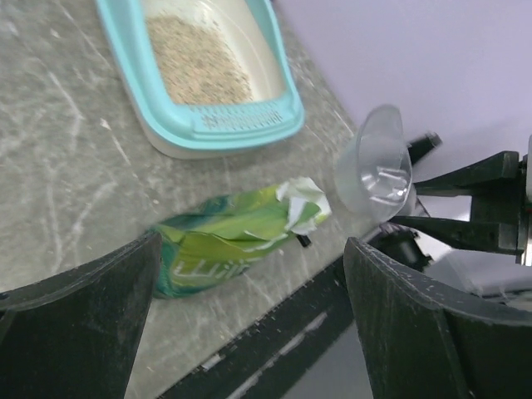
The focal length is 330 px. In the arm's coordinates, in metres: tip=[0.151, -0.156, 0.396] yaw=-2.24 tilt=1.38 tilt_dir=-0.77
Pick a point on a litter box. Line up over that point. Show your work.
Litter box: pixel (196, 130)
Spot straight below the gripper: (129, 324)
Offset right in the image ≈ 0.030 m
Offset up in the image ≈ 0.275 m
Image right, in the arm's axes = (cos(yaw), sin(yaw)) = (cos(-2.24), sin(-2.24)) = (-0.620, -0.784)
Image up, in the arm's axes = (-sin(yaw), cos(yaw)) = (0.784, -0.620)
Move = offset right × image right + offset up × image up = 0.030 × (-0.620, -0.784) + 0.275 × (0.784, -0.620) = (0.197, -0.194) m
Target = tip + move = (0.151, -0.156) + (0.197, -0.194) = (0.348, -0.350) m
Length of the move = √(0.197² + (-0.194)²) = 0.276 m
Lined up before moving (within 0.02 m)? 0.276 ≥ 0.02, so no
